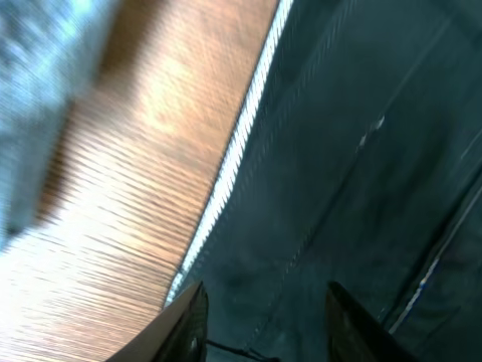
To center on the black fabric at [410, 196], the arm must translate right.
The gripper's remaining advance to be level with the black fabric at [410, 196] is 57 millimetres.
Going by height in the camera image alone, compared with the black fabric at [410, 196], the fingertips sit lower.
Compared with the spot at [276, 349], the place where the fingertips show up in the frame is higher.
